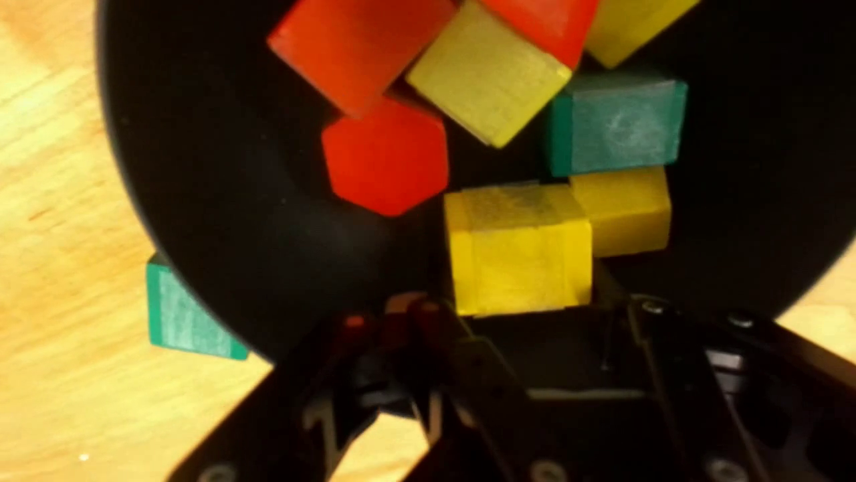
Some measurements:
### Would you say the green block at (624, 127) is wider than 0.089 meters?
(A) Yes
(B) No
(B)

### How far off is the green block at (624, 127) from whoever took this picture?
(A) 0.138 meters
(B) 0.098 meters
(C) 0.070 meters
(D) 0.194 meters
(A)

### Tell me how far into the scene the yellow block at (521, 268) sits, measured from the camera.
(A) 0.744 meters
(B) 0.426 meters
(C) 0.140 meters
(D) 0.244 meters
(C)

